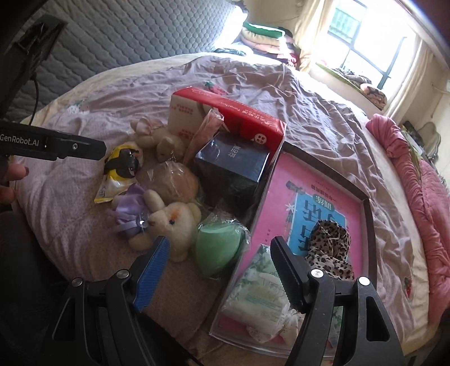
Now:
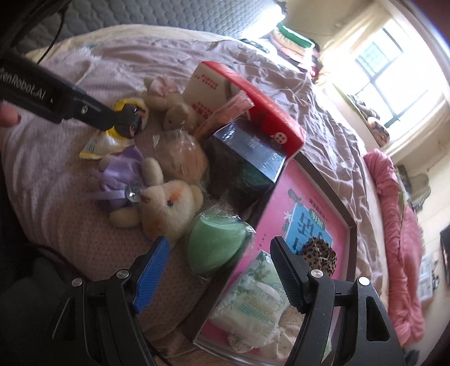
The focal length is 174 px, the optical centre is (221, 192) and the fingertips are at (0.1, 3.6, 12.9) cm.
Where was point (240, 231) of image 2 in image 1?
[233, 231]
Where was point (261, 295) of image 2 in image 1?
[265, 284]
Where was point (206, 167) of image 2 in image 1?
[198, 185]
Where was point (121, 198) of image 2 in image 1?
[134, 227]
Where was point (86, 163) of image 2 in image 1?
[101, 206]
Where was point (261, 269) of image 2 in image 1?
[262, 260]
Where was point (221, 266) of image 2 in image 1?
[225, 265]
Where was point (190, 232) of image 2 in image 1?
[195, 242]
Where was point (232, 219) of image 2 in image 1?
[228, 223]
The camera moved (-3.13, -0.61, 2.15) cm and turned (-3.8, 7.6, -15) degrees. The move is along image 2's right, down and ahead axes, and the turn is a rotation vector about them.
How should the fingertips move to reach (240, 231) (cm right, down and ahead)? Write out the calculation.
In image 1: (233, 231)
Lens distortion: small
Without the rotation = (233, 231) rotated by (3.8, -7.6, 15) degrees = (201, 218)
Disparity in x = 201 - 240 = -39 px
Pixels from centre = 201 - 221 = -20 px
Depth = (focal length * move right - pixels from centre * move ahead) / disparity = (174 * (-3.13) - (-20) * 2.15) / (-39) = (-544.62 - (-43)) / (-39) = -501.62 / (-39) = 12.9 cm
Right of the camera = (x - centre x) * depth / focal length = (240 - 221) * 12.9 / 174 = 1.4 cm
Down from the camera = (y - centre y) * depth / focal length = (231 - 192) * 12.9 / 174 = 2.9 cm
Offset = (right, down, depth) - fingertips = (1.4, 2.9, 12.9) - (0.1, 3.6, 12.9) = (1.3, -0.7, 0.0) cm
Between the fingers? yes
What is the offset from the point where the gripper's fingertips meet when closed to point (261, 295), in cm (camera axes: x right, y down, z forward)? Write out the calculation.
In image 1: (265, 284)
Lens distortion: too large to triangulate
Estimated depth: about 11.5 cm
Right of the camera: about 3.1 cm
Down from the camera: about 7.9 cm
Offset = (right, down, depth) - fingertips = (3.1, 7.9, 11.5) - (0.1, 3.6, 12.9) = (3.0, 4.3, -1.4) cm
Between the fingers? no
